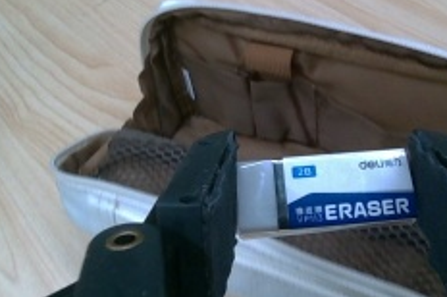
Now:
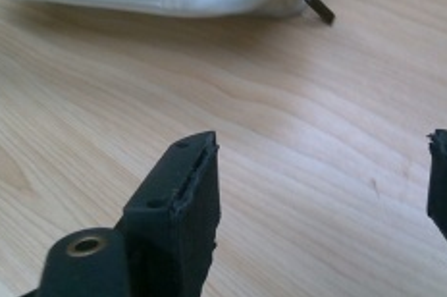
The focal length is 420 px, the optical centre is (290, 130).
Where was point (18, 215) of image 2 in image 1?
out of view
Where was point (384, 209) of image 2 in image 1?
out of view
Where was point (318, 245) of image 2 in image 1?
out of view
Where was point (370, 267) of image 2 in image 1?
out of view
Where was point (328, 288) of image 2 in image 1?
out of view
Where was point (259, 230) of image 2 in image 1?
out of view
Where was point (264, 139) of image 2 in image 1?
out of view
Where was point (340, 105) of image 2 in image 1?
out of view
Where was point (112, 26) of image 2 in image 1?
hidden
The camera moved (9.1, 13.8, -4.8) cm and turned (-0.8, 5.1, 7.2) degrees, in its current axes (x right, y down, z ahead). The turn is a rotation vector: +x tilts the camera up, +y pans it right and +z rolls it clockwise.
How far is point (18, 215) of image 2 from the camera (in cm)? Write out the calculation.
Same point in image 1: out of view, so can't triangulate
Depth: about 21.8 cm
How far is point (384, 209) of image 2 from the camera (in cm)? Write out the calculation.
Same point in image 1: out of view, so can't triangulate
Depth: about 20.5 cm
